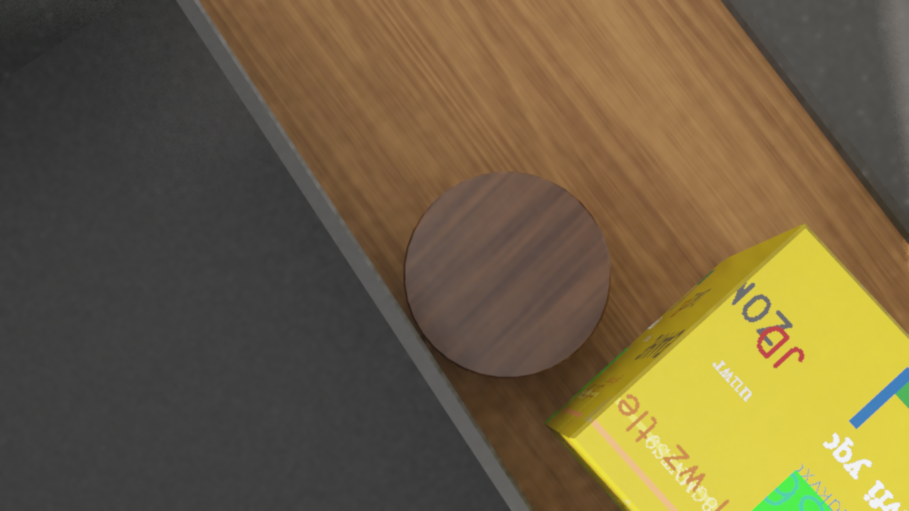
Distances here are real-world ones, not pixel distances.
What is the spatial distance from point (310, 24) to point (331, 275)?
0.221 ft

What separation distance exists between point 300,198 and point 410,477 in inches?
3.06

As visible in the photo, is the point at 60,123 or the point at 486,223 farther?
the point at 60,123

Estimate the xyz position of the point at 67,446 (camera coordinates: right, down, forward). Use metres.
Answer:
(-0.100, 0.049, 0.376)

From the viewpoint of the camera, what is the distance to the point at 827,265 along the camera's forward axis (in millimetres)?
289

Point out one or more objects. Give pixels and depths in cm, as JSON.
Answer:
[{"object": "cylinder", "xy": [507, 275], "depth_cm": 35.0}]

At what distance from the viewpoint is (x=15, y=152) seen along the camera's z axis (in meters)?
0.382

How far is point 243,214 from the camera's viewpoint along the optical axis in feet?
1.248

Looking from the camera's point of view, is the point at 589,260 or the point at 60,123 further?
the point at 60,123

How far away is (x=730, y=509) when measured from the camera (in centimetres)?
28.5

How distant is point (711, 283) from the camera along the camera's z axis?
0.342 metres

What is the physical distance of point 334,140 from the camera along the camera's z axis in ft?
1.263

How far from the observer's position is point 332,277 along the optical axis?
1.243 ft

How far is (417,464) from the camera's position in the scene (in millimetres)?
375

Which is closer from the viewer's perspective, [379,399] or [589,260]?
[589,260]

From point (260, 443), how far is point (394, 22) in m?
0.116

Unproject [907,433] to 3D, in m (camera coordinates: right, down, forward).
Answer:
(0.089, 0.035, 0.286)
